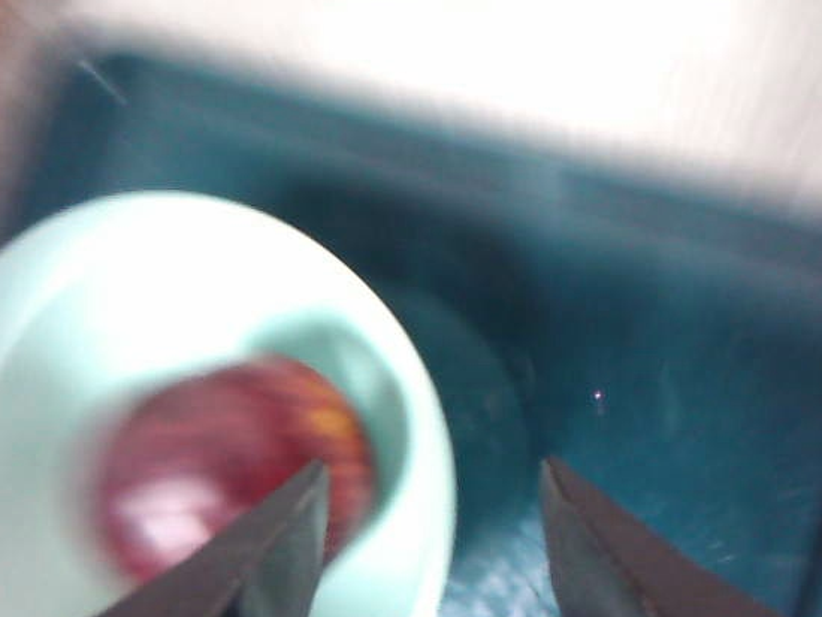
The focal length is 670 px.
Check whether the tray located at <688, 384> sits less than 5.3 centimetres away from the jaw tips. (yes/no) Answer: No.
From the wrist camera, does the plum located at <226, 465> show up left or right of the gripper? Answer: Left.
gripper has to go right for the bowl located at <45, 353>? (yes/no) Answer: No.
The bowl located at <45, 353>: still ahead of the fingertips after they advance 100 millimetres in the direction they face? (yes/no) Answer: No.
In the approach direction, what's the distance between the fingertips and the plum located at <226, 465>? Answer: 2.2 centimetres.
